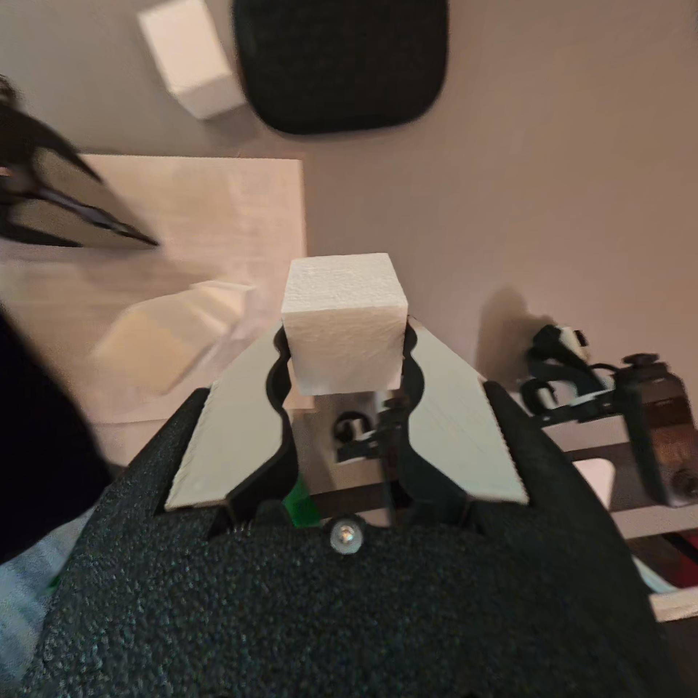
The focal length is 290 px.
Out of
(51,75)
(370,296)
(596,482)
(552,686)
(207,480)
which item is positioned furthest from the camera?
(596,482)

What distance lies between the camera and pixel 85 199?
243 millimetres

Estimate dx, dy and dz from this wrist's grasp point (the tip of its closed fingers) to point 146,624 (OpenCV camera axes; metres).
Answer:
(-0.028, 0.053, -0.111)

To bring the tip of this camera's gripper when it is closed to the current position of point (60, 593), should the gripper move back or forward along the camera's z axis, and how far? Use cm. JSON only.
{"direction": "back", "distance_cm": 10.5}

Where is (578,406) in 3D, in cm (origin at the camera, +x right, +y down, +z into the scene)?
(23.4, 5.9, 29.9)

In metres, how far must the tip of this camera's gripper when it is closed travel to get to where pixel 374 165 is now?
0.228

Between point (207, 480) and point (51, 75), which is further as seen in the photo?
point (51, 75)

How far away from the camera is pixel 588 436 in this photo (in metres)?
0.417

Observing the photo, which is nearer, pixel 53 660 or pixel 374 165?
pixel 53 660

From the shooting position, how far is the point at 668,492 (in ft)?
0.806

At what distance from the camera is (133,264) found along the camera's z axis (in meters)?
0.311

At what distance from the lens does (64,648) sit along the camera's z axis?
42mm

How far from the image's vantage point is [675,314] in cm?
36.6

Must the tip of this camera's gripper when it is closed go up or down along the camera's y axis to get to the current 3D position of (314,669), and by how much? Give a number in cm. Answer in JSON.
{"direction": "down", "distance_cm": 5.6}

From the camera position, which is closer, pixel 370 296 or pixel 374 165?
pixel 370 296

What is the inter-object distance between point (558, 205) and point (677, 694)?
393mm

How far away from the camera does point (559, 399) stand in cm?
39.3

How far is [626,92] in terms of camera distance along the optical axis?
0.951ft

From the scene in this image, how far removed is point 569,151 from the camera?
0.996 feet

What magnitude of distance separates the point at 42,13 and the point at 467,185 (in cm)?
40.5

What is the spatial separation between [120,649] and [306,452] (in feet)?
1.236

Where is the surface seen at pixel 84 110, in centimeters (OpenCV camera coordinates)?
(-24.3, -21.9, 26.9)

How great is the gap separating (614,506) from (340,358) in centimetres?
58.7

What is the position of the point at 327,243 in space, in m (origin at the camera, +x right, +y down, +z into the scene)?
(-0.024, -0.115, 0.319)

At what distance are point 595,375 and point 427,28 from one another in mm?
361

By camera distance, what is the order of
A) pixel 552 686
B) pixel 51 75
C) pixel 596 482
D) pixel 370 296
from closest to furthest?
1. pixel 552 686
2. pixel 370 296
3. pixel 51 75
4. pixel 596 482

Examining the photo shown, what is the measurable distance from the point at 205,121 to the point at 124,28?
87 mm
